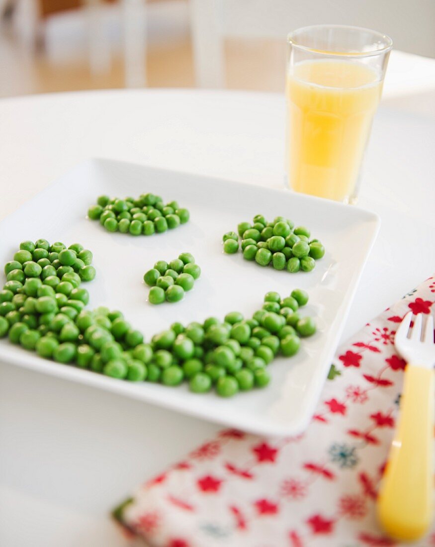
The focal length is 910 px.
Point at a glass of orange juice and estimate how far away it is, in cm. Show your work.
Location: (332, 105)
Edge pixels: (320, 196), (342, 27)
Apparent span = sqrt((342 - 320)^2 + (196 - 27)^2) = 170 px
Actual span ≈ 11.2 cm
Distance from the camera = focal length * actual span / apparent span = 910 * 11.2 / 170 = 60.0 cm
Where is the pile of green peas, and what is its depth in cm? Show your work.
Location: (137, 215)
Edge pixels: (87, 213), (188, 217)
Apparent span = sqrt((188 - 87)^2 + (217 - 213)^2) = 101 px
Actual span ≈ 6.3 cm
Distance from the camera = focal length * actual span / apparent span = 910 * 6.3 / 101 = 56.8 cm
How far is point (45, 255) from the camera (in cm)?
52.5
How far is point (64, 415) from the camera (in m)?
0.443
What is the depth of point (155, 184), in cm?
61.0
